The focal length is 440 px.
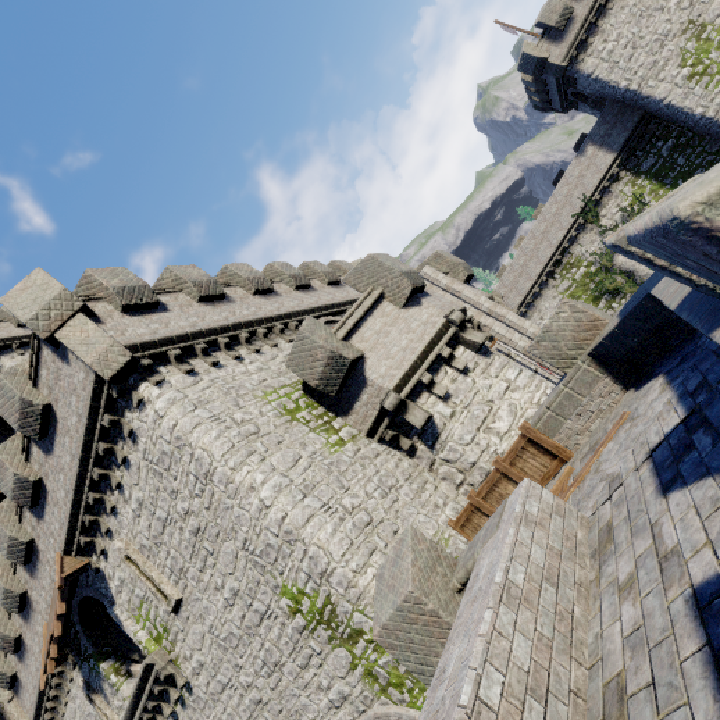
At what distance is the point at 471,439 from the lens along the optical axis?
498 inches

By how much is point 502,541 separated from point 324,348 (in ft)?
26.3

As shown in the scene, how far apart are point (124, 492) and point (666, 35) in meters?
40.2

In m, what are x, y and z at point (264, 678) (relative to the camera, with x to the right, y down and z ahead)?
(-2.52, 8.40, 11.27)

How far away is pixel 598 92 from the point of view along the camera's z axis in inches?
1352

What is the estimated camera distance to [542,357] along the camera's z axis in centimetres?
1005

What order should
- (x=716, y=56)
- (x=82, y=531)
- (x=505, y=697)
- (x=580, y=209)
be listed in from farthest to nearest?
(x=580, y=209), (x=716, y=56), (x=82, y=531), (x=505, y=697)

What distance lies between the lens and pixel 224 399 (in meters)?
11.9

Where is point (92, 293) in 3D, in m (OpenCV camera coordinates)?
(-8.00, -1.95, 12.95)

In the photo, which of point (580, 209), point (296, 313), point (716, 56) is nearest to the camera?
point (296, 313)

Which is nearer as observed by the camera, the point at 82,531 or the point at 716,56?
the point at 82,531

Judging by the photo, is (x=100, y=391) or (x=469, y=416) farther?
(x=469, y=416)

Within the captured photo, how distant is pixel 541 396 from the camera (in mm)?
13157

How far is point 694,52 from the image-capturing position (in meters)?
29.9

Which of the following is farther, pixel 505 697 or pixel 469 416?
pixel 469 416

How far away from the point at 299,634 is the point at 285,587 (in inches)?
49.3

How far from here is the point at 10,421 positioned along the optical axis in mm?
12547

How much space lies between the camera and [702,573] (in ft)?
12.0

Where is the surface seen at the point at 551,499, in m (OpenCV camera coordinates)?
(2.81, 2.08, 6.65)

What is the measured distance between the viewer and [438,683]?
13.7 ft

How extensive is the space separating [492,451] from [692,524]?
833 centimetres

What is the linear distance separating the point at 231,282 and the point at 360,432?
8.99m

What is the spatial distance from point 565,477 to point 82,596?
52.4 feet
